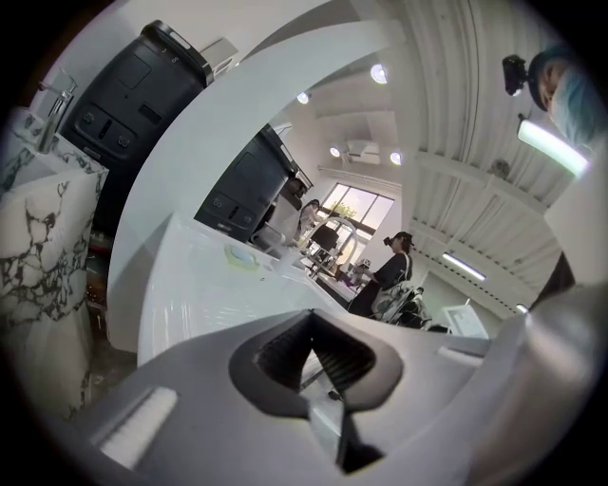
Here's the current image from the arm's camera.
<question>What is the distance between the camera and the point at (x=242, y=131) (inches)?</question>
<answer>It's 13.6 inches away.</answer>
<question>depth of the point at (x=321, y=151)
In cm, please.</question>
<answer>I'd say 603.4 centimeters.</answer>
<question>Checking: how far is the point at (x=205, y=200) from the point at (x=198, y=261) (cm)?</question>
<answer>My estimate is 42.6 centimeters.</answer>
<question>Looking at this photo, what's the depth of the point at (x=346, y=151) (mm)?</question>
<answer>The camera is 5333 millimeters from the point at (x=346, y=151).</answer>
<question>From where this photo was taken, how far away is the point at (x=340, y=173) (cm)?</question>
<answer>Approximately 608.5 centimeters.</answer>
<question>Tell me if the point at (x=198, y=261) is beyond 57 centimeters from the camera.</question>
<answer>No</answer>
